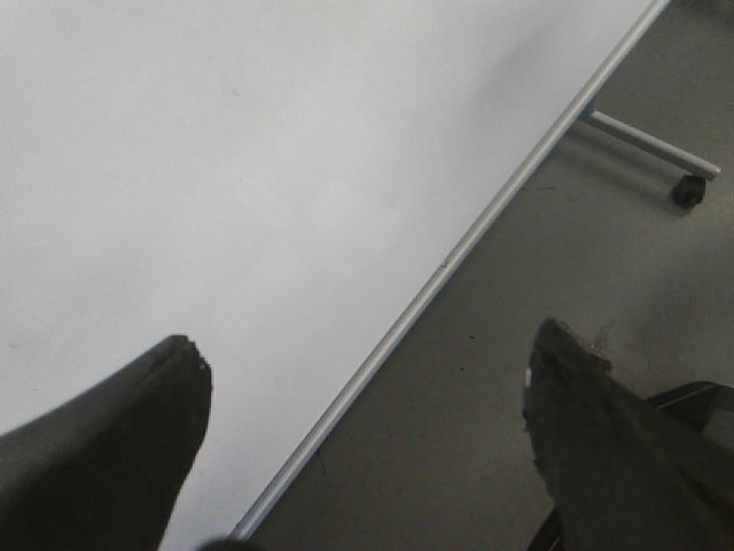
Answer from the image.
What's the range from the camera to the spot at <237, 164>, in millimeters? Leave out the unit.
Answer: 364
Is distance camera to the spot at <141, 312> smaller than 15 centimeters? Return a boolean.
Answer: false
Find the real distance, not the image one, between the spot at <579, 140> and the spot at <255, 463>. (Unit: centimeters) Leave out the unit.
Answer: 109.8
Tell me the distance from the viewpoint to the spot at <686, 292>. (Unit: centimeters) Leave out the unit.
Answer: 110.2
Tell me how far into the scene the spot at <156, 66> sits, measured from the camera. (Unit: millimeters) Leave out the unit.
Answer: 321
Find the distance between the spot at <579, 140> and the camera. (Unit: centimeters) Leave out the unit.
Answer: 127.7
